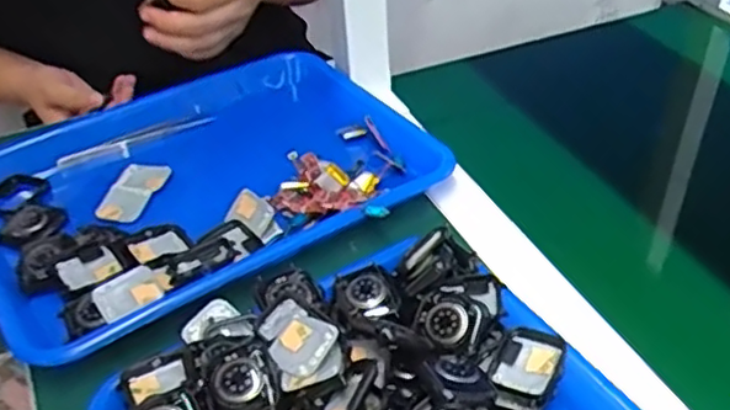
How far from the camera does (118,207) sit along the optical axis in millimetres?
590

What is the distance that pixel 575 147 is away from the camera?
881mm

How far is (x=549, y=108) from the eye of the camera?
33.17 inches

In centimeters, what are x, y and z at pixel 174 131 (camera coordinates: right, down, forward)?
(-16.4, -6.3, 66.6)

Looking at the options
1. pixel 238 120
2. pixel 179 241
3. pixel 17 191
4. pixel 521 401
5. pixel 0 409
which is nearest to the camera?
pixel 521 401

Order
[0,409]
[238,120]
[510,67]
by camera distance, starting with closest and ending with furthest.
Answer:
[238,120] < [510,67] < [0,409]

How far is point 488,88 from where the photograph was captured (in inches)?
31.07

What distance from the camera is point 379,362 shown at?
39.5 cm

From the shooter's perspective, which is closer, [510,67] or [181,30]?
[181,30]

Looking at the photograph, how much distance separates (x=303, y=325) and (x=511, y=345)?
11.9cm

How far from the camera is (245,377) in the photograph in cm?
39.2

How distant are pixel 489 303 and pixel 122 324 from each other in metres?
0.225

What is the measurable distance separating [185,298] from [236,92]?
9.81 inches

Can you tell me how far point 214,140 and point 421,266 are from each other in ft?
0.957

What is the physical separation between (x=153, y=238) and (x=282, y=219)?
0.091 metres

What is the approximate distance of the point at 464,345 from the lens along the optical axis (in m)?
0.425

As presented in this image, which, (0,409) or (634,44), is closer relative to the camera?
(634,44)

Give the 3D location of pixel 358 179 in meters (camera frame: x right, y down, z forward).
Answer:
(-0.004, -0.020, 0.587)

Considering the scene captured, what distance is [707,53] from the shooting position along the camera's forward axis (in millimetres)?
827

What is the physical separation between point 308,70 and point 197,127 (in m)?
0.116

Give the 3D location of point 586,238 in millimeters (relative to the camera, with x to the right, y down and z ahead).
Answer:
(240, 36, 794)

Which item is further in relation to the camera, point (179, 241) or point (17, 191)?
point (17, 191)

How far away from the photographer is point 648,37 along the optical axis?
0.833m
